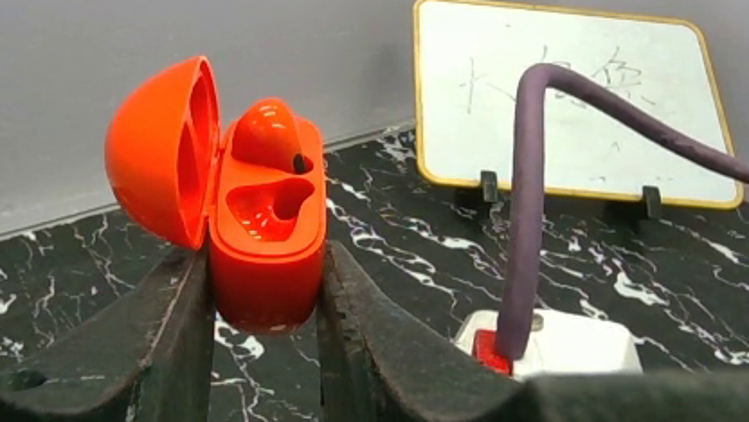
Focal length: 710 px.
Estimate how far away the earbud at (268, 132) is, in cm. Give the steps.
Actual size ≈ 1.3 cm
Edge pixels: (235, 124), (298, 139)
Apparent size = √((298 − 235)² + (139 − 124)²) = 65 px
Distance = focal length × actual size ÷ apparent size = 710 × 1.3 ÷ 65 = 14.2 cm
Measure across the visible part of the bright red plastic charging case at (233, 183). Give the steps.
Actual size ≈ 4.6 cm
Edge pixels: (144, 85), (319, 276)
Apparent size = √((319 − 144)² + (276 − 85)²) = 259 px
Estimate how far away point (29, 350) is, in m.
0.447
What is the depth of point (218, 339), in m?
0.468
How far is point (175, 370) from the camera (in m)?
0.093
